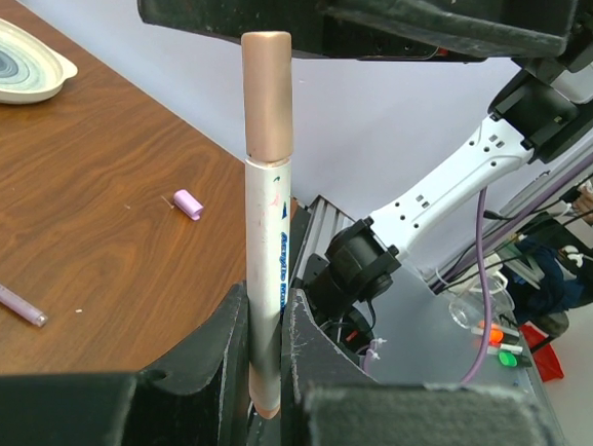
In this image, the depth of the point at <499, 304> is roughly 86.7 centimeters.
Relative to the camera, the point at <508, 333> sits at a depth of 83.2 centimeters.
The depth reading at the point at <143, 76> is 76.7 centimeters.
